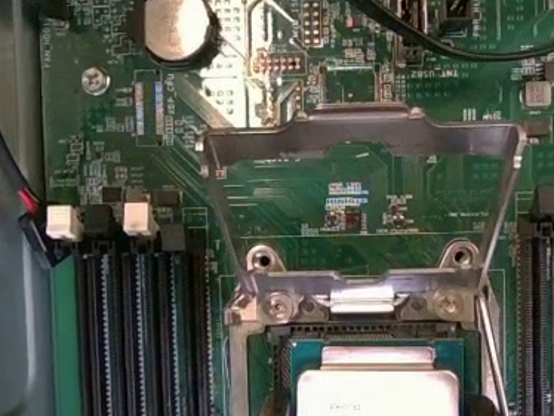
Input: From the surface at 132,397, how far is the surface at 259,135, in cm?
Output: 9.8
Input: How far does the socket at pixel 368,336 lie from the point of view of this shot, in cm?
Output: 15.7
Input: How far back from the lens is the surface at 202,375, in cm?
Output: 16.5
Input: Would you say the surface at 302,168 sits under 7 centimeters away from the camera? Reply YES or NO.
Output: NO
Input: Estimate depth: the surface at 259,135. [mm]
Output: 108
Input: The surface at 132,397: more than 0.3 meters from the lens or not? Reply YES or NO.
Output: NO
